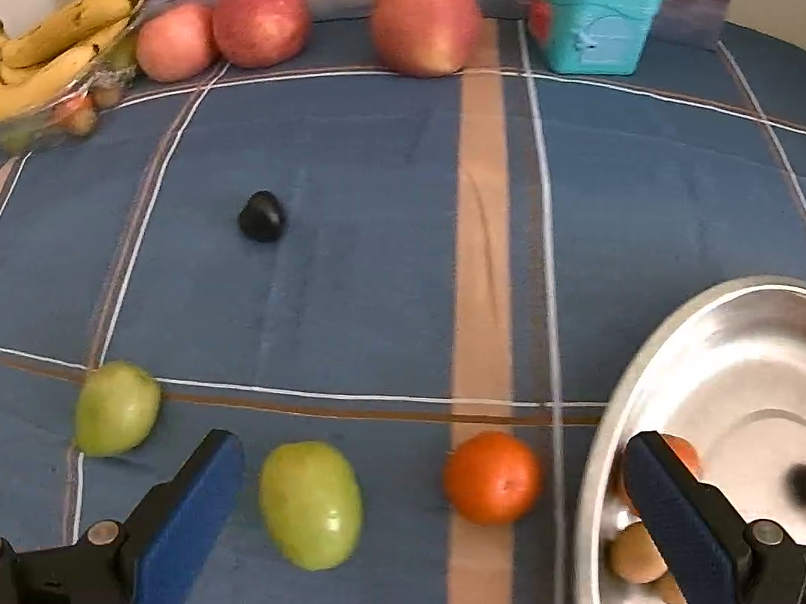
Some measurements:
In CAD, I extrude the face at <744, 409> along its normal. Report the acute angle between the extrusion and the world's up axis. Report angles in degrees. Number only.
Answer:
5
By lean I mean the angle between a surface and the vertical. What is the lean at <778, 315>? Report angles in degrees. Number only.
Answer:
33
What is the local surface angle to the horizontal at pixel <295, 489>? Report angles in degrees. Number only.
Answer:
0
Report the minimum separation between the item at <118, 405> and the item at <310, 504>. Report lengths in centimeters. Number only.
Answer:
6.8
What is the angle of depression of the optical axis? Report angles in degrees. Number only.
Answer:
64
